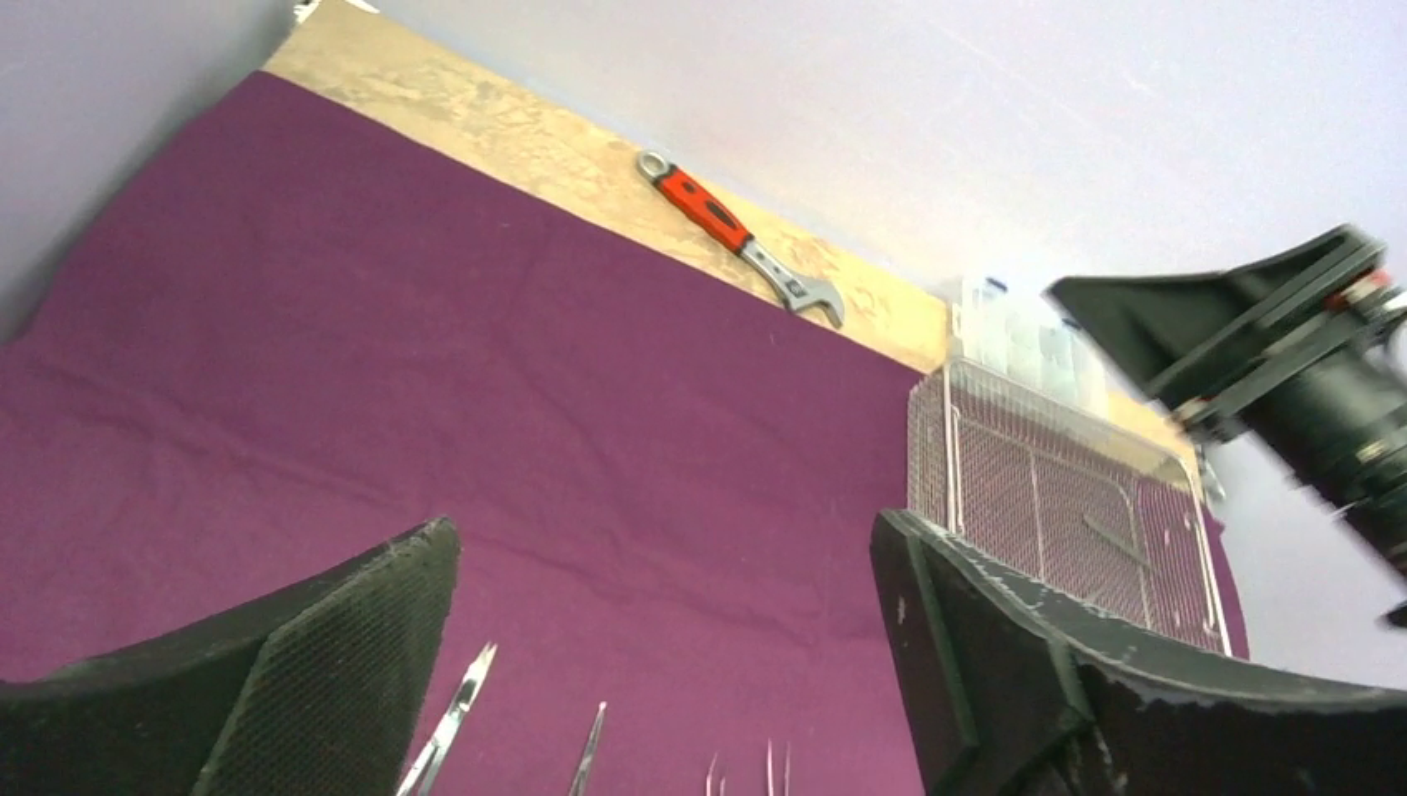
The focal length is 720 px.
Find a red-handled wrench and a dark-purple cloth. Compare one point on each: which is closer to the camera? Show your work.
Red-handled wrench: at (803, 291), depth ≈ 70.1 cm
Dark-purple cloth: at (349, 349), depth ≈ 49.3 cm
Depths: 49.3 < 70.1
Answer: dark-purple cloth
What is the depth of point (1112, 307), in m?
0.351
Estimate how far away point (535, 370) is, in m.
0.549
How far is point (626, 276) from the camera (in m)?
0.624
